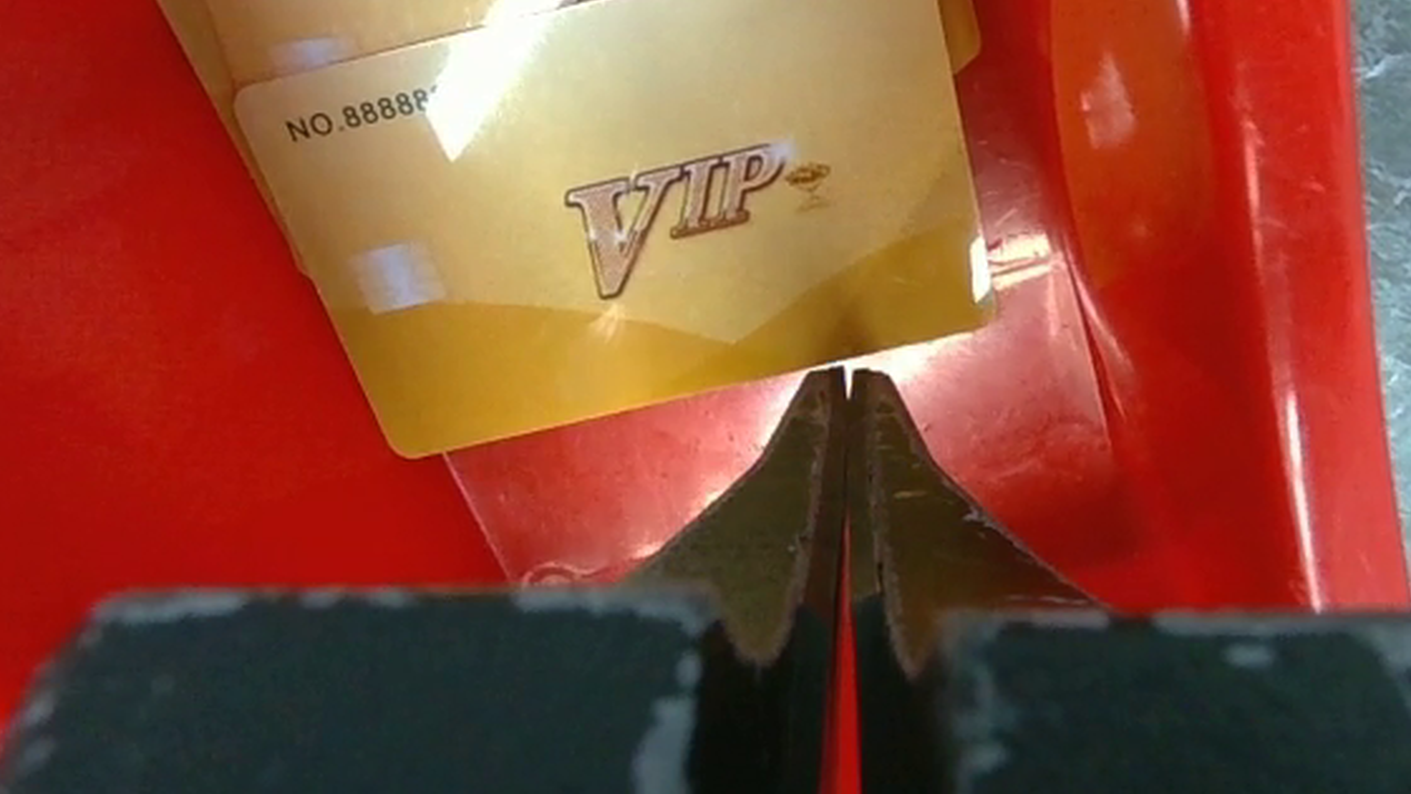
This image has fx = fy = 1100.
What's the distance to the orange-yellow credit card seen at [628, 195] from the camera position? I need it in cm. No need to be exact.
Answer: The orange-yellow credit card seen at [628, 195] sits about 14cm away.
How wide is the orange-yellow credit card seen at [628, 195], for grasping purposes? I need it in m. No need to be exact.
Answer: Approximately 0.05m.
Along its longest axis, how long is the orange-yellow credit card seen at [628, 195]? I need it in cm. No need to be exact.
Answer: My estimate is 8cm.
